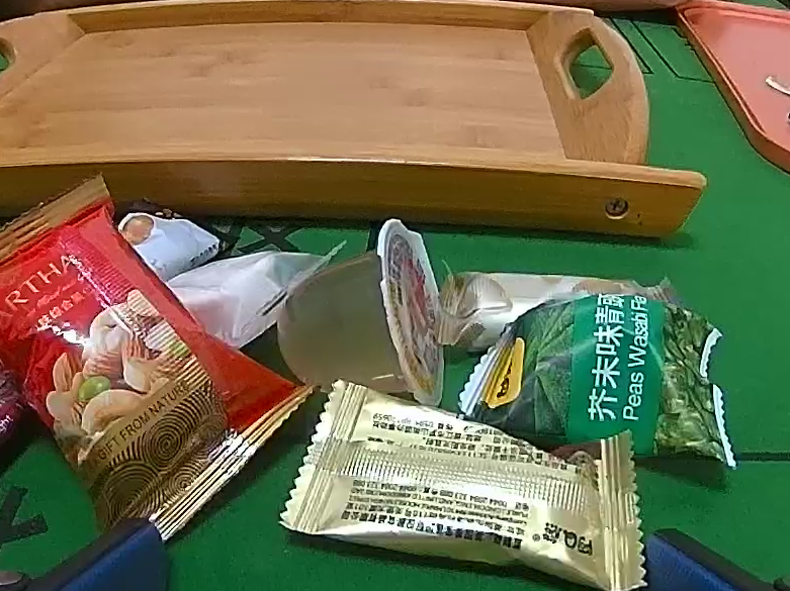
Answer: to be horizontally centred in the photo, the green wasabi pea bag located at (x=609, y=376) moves left.
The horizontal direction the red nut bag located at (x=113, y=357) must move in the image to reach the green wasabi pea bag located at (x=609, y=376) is right.
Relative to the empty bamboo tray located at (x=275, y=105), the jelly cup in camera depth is closer.
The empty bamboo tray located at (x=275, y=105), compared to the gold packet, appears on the left side in the image.
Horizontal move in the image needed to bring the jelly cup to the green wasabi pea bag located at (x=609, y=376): right.
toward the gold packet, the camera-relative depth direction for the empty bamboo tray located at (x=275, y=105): closer
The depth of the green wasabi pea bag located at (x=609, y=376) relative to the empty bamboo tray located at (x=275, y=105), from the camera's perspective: closer.
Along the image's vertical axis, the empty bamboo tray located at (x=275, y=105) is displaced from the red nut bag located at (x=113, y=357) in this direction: up.
